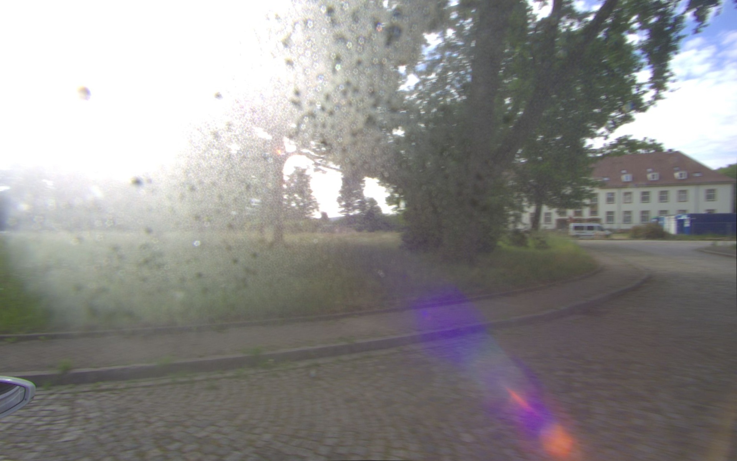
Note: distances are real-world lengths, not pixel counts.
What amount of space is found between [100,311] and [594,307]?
9.15 m

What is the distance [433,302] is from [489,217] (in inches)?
267

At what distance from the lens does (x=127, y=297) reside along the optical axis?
638cm

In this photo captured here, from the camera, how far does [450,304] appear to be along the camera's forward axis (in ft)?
24.2

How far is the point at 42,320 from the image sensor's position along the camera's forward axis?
5.50 metres

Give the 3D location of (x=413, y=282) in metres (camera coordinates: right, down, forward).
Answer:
(1.04, 0.99, 8.72)

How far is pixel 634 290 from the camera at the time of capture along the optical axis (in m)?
9.73

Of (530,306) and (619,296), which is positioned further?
(619,296)

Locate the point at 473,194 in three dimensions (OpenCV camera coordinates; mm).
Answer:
(3285, -1306, 11885)

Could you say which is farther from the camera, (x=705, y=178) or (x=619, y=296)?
(x=705, y=178)

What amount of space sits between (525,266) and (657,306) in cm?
404

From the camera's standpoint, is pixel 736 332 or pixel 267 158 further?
pixel 267 158

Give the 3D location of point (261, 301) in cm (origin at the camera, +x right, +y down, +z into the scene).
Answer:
(-187, 107, 655)

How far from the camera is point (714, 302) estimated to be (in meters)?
7.81

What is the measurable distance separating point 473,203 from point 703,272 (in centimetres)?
914

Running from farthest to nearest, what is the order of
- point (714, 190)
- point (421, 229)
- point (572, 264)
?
point (714, 190)
point (421, 229)
point (572, 264)

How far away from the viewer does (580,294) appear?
28.0 feet

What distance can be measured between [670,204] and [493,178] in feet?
271

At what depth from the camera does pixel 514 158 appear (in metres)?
12.5

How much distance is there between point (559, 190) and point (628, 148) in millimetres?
6241

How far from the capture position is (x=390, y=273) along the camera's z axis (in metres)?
10.1

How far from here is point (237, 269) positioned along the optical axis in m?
10.3

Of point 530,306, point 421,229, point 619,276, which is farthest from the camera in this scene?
point 421,229
